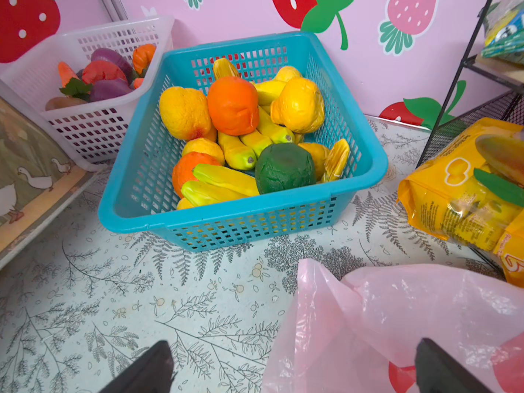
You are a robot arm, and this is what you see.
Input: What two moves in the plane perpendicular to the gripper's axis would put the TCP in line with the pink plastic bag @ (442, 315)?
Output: 0.107 metres right / 0.052 metres down
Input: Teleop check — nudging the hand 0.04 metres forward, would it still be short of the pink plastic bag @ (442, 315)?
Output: Yes
